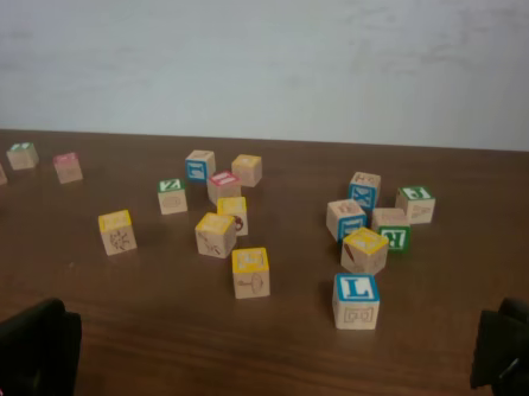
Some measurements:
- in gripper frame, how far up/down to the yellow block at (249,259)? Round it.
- 5in down
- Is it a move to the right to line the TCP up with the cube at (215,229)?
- no
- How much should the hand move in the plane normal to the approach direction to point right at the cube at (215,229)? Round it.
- 2in left, 5in down
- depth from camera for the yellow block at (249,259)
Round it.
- approximately 13in
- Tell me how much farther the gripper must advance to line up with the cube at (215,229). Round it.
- approximately 10in
